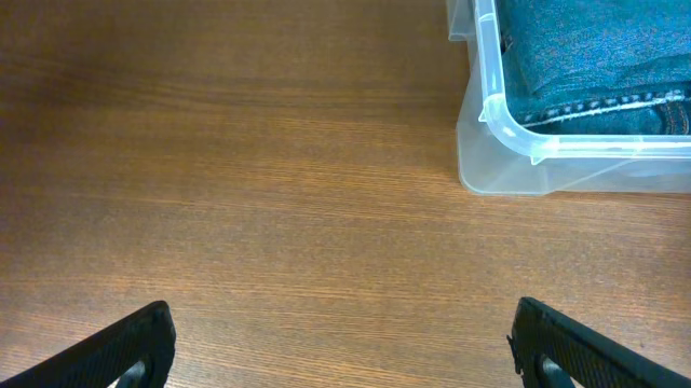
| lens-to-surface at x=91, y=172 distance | 34.2 cm |
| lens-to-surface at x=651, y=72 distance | 19.9 cm |
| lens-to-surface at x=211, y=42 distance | 38.5 cm |
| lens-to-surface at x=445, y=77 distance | 35.4 cm |
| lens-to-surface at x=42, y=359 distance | 29.0 cm |
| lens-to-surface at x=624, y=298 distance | 28.1 cm |
